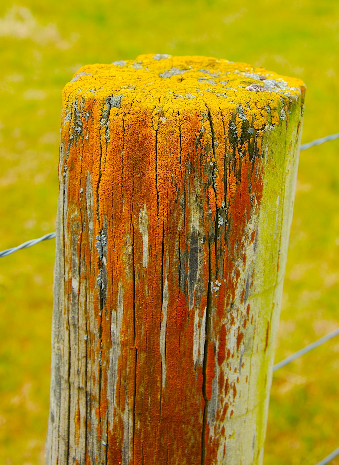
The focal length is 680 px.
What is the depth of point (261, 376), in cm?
45.4
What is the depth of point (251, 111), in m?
0.40
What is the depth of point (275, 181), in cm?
41.6
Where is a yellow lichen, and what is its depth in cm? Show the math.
Position in the image: (191, 84)
Endpoints: (74, 77), (299, 94)
Size in pixels = sqrt((299 - 74)^2 + (94 - 77)^2) = 226 px
True size: about 14.0 cm
Depth = focal length * true size / size in pixels = 680 * 14.0 / 226 = 42.1 cm
